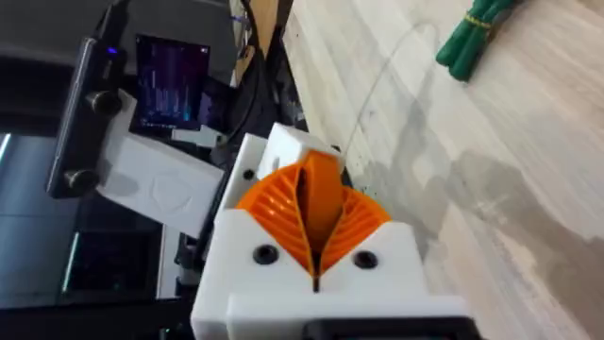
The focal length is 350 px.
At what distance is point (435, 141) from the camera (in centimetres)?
32.2

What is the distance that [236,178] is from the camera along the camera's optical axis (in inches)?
9.31

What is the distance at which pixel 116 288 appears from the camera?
351.5 cm

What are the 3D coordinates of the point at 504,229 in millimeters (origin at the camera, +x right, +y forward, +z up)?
(143, 249, -47)

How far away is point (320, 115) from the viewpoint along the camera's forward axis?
581 mm

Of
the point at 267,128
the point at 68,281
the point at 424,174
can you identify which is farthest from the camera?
the point at 68,281

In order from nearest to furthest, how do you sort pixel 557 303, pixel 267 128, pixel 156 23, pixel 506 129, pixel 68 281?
pixel 557 303 → pixel 506 129 → pixel 267 128 → pixel 156 23 → pixel 68 281

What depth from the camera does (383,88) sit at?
0.411 meters

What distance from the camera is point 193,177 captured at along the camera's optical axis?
264 mm

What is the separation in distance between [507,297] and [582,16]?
7.46 inches

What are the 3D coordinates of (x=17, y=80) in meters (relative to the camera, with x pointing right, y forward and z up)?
(-2.388, 2.853, 0.695)

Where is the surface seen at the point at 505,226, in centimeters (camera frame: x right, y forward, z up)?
(14.4, 24.9, -4.4)

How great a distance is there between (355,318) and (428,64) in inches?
11.55

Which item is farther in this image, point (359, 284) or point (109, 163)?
point (109, 163)

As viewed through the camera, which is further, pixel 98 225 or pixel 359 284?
pixel 98 225

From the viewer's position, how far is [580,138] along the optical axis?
0.207 metres

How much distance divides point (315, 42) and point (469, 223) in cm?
45.7

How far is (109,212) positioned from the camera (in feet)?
12.234

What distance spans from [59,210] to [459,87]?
4320mm

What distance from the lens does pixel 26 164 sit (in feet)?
12.268

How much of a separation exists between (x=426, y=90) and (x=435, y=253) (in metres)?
0.156

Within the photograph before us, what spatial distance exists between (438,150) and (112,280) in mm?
3998

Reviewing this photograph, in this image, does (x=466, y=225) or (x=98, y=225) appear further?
(x=98, y=225)
